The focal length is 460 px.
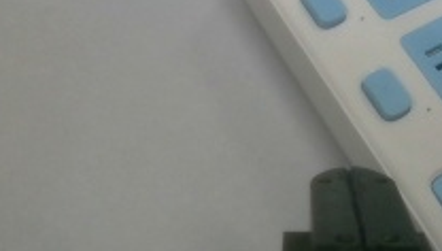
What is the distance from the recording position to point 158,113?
191 millimetres

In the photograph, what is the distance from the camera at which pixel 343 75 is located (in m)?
0.155

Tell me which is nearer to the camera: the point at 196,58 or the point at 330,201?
the point at 330,201

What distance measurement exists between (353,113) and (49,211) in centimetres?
11.6

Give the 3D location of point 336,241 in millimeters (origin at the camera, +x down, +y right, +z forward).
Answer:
(21, 21, 80)

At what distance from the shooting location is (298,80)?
18.3 centimetres

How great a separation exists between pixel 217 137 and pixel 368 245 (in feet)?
0.365

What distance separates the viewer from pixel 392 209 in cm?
8.8

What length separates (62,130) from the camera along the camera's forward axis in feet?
0.634

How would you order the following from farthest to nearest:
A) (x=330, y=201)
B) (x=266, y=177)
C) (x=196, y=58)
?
(x=196, y=58) → (x=266, y=177) → (x=330, y=201)

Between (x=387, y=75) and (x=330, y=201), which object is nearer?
(x=330, y=201)

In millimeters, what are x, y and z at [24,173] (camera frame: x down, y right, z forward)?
(19, -72, 188)

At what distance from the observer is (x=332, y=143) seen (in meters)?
0.177

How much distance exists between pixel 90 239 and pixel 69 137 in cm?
4.2

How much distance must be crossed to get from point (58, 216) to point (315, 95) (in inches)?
4.11

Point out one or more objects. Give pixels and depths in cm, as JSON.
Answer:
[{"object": "small blue switch", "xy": [386, 96], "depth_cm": 14.7}, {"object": "power strip", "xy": [432, 80], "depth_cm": 15.0}]

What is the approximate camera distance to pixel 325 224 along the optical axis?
8.5cm

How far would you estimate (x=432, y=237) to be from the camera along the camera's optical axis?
130 millimetres
